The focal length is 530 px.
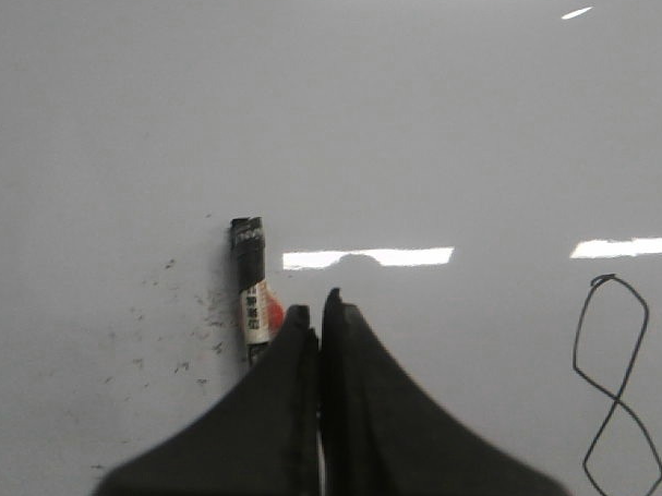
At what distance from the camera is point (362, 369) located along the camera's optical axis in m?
0.09

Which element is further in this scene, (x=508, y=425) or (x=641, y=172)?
(x=641, y=172)

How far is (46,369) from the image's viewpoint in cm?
34.3

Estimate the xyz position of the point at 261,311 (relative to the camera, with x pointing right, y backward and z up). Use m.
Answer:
(-0.044, -0.342, -0.040)

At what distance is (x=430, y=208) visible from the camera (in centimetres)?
39.0

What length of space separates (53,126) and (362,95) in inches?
8.37

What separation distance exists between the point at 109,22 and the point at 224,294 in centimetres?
20.3

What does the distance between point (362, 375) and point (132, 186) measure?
308 mm

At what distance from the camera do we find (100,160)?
0.36m

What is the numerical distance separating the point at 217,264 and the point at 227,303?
2.7cm

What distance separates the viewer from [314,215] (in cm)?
37.7

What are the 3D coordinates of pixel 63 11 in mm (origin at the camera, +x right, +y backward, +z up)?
(-181, -357, 161)

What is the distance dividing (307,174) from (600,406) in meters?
0.27

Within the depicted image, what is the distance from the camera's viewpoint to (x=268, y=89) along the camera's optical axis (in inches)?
14.87

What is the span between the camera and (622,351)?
0.40 m

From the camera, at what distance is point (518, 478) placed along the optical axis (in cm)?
6.2

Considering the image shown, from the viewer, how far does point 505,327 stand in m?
0.39

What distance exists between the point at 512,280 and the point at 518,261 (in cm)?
1.5

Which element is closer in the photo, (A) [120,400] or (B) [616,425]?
(A) [120,400]

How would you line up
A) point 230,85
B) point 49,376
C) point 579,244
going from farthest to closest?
point 579,244 > point 230,85 > point 49,376

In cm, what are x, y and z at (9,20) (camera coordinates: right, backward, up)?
(-21.5, -35.1, 15.2)

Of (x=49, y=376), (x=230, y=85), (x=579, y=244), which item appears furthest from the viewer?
(x=579, y=244)

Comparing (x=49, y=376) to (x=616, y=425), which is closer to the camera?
(x=49, y=376)
